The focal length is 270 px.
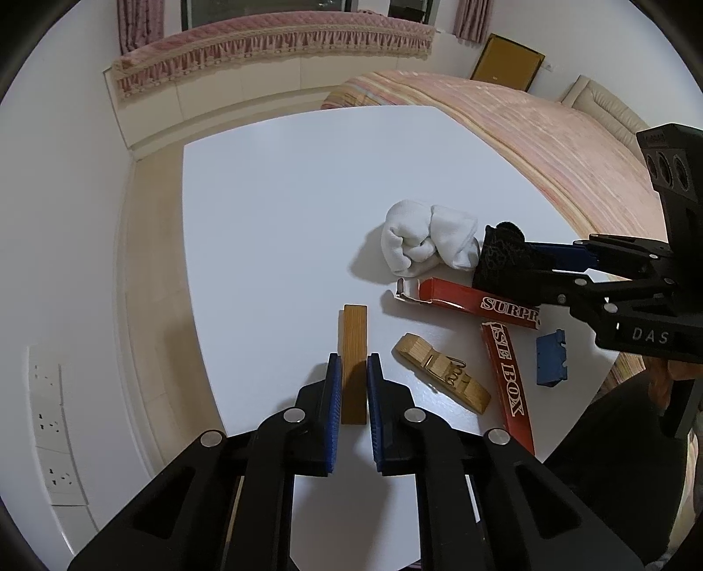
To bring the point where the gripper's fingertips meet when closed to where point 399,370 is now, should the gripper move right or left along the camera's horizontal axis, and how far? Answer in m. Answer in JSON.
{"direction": "right", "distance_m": 0.022}

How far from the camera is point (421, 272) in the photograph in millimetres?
152

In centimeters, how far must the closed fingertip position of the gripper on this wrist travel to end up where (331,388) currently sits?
3.6

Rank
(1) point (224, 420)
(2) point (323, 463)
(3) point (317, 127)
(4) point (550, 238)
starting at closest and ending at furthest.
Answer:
1. (2) point (323, 463)
2. (1) point (224, 420)
3. (4) point (550, 238)
4. (3) point (317, 127)

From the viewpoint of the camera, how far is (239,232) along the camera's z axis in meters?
0.164

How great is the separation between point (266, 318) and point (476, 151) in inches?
11.40

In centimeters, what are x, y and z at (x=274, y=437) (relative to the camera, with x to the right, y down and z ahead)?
(-2.3, 4.0, 6.8)

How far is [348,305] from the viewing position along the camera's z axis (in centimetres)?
14.3

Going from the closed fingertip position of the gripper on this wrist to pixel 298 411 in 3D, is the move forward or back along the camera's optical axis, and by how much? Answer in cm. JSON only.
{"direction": "back", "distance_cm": 5.1}

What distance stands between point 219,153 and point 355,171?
0.448 feet

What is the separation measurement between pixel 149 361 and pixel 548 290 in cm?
80.5

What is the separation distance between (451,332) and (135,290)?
893 mm

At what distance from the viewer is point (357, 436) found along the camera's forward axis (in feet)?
0.372

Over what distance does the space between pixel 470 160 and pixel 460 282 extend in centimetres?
17.3

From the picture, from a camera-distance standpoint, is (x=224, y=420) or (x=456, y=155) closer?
(x=224, y=420)

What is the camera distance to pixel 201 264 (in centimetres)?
14.9

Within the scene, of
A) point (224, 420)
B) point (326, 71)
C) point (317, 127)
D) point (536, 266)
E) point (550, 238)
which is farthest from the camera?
point (326, 71)

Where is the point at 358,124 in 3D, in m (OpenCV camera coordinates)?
(0.004, -0.191, 0.255)

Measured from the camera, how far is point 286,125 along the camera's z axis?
0.242 m

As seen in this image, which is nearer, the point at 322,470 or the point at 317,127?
the point at 322,470

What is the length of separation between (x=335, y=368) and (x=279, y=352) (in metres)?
0.036

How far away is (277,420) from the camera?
0.248 feet

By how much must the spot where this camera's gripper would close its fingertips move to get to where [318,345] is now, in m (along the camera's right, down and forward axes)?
(-0.018, -0.011, 0.003)

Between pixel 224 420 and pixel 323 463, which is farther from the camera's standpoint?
pixel 224 420

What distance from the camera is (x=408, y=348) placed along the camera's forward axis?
0.428 feet

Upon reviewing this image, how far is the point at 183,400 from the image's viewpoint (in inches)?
20.77

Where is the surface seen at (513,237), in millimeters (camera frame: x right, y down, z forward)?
(94, -36, 139)
